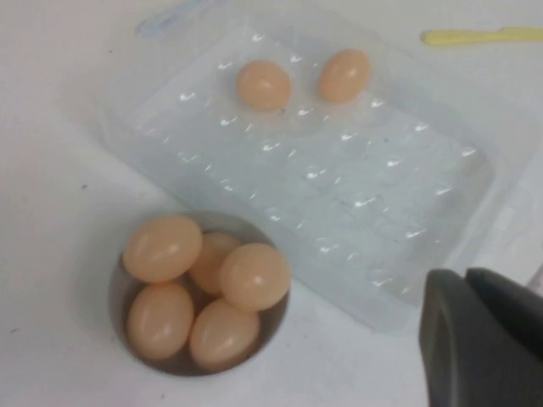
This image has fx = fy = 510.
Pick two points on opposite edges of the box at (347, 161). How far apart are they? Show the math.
Physical size ~ 38.9 cm
Edge pixels: (131, 38), (482, 238)
Size in the image = sqrt((482 - 131)**2 + (238 - 38)**2) = 404 px
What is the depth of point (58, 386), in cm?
34.2
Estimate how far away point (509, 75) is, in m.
0.545
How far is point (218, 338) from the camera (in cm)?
32.5
